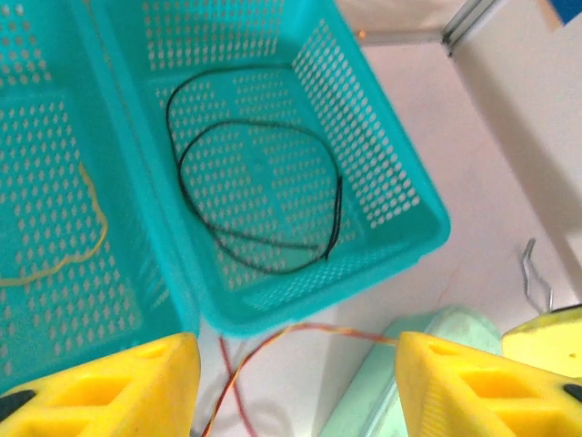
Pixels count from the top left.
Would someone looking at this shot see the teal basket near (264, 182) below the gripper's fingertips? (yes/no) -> no
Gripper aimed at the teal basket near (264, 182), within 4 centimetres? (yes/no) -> no
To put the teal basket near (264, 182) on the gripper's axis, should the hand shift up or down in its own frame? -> down
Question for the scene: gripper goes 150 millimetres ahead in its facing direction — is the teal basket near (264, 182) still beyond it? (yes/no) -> yes
